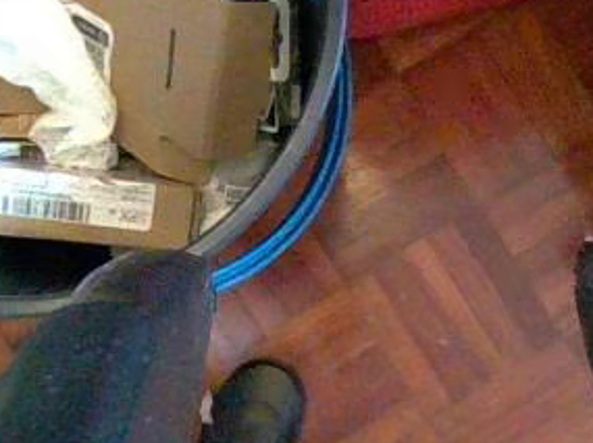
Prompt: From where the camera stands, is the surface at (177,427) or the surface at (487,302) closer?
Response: the surface at (177,427)

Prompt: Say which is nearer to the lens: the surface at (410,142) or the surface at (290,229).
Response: the surface at (290,229)

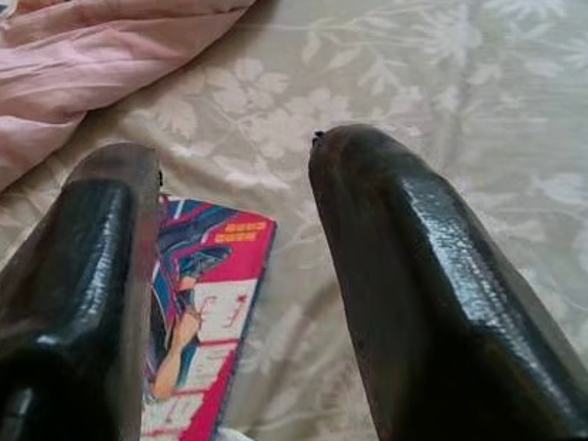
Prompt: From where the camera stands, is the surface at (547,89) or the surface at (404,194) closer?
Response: the surface at (404,194)

